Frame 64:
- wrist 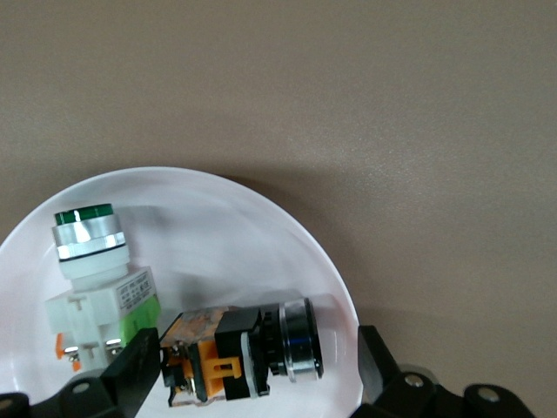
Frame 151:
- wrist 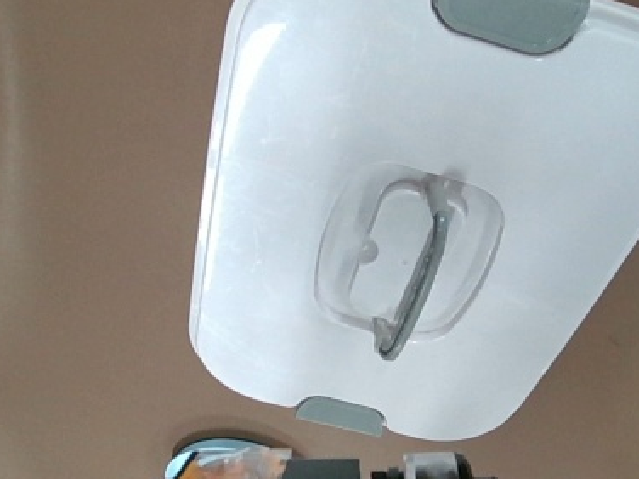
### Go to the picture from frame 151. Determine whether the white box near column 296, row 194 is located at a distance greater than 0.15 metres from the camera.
Yes

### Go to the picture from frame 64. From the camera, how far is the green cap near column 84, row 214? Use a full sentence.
The range from the camera to the green cap near column 84, row 214 is 0.143 metres.

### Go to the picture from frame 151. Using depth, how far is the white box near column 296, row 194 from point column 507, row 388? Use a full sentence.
The white box near column 296, row 194 and point column 507, row 388 sit about 0.204 metres from each other.

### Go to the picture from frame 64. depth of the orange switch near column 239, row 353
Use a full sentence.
The depth of the orange switch near column 239, row 353 is 0.139 metres.

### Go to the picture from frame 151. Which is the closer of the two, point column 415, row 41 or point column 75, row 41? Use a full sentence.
In the comparison between point column 415, row 41 and point column 75, row 41, the closer to the camera is point column 415, row 41.

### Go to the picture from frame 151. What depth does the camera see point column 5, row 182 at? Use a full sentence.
Point column 5, row 182 is at a depth of 0.587 metres.

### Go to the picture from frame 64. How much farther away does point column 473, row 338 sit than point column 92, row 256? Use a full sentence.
With point column 92, row 256 set to zero depth, point column 473, row 338 sits at 0.028 metres.

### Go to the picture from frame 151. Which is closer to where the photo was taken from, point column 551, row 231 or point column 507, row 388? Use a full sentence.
The nearer to the camera, of point column 551, row 231 and point column 507, row 388, is point column 551, row 231.

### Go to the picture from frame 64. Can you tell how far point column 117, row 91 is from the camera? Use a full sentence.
The distance between the lens and point column 117, row 91 is 0.165 metres.

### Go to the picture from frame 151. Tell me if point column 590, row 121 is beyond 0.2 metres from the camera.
Yes

